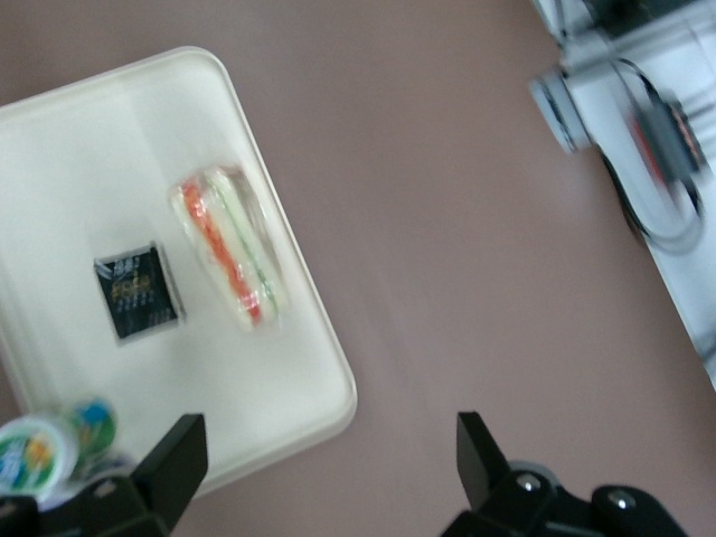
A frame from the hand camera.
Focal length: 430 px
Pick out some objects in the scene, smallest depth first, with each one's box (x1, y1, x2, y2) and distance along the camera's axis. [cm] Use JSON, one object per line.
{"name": "wrapped sandwich", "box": [170, 167, 289, 330], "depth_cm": 34.7}
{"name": "white plastic tray", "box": [0, 48, 357, 492], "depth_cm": 39.8}

